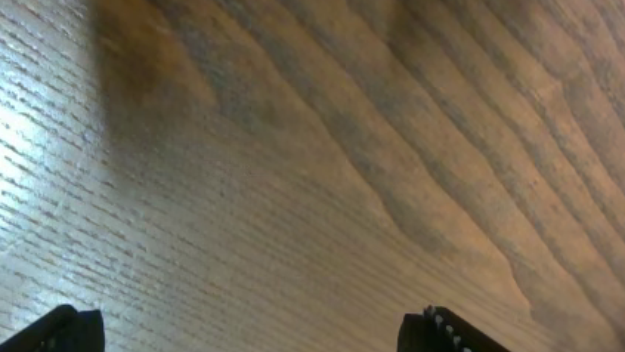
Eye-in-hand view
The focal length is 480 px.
Out of the surface at (373,255) and the surface at (541,320), which one is the farther away? The surface at (541,320)
how far apart the surface at (548,34) and the surface at (613,145)
Answer in centimetres. 5.6 centimetres
Please tell me the depth of the surface at (548,34) as seen from the camera. Answer in centimetres. 15.6 centimetres
Which is more close to camera, the surface at (259,33) or the surface at (480,67)? The surface at (259,33)
